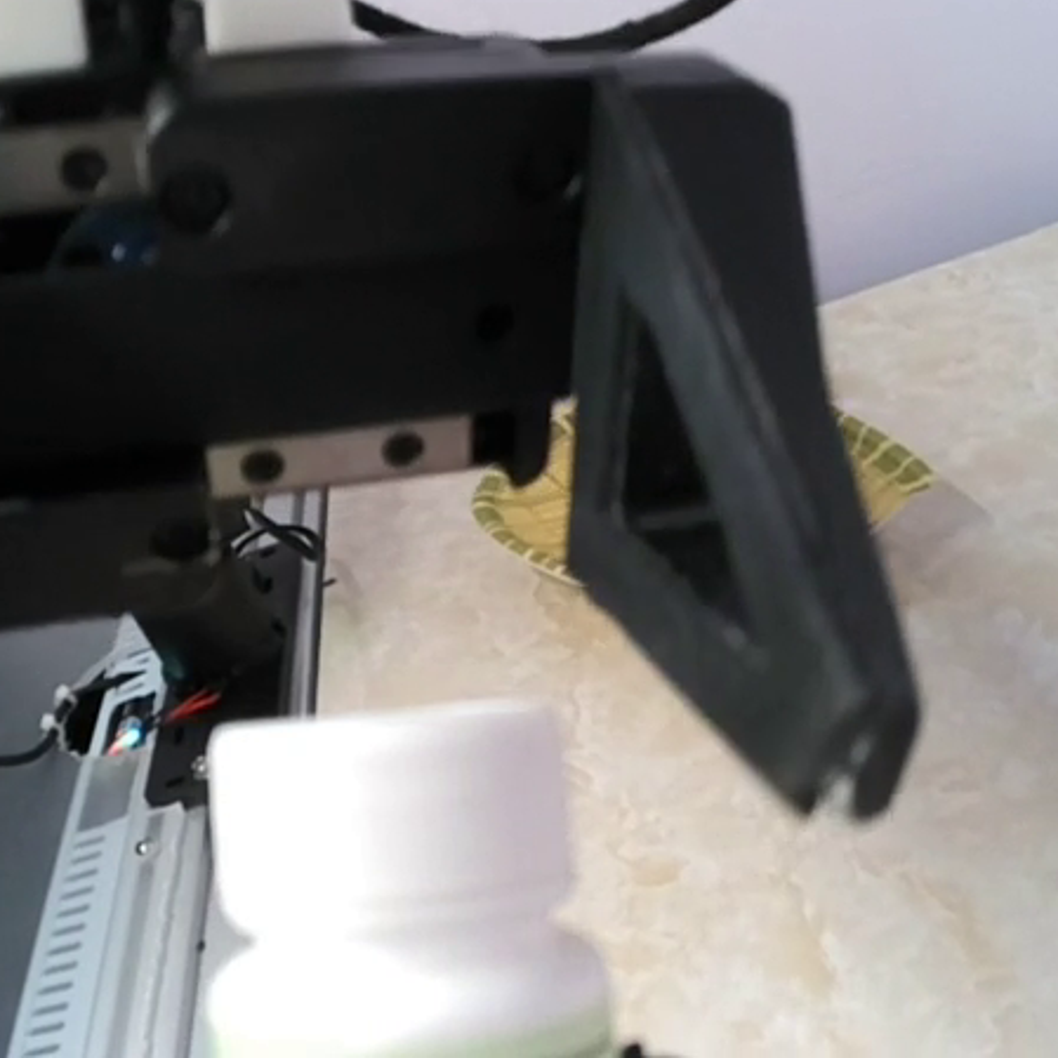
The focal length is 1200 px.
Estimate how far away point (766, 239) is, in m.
0.112
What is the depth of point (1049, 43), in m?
0.693
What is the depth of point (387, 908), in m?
0.071
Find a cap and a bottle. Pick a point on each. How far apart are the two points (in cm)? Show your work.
Cap: at (427, 811), depth ≈ 7.3 cm
Bottle: at (389, 847), depth ≈ 7.2 cm
Gap in the image plane ≈ 0.3 cm
Depth gap = 7.3 - 7.2 = 0.1 cm
Straight-line distance = √(gap in the image plane² + depth gap²) = √(0.3² + 0.1²) = 0.3 cm
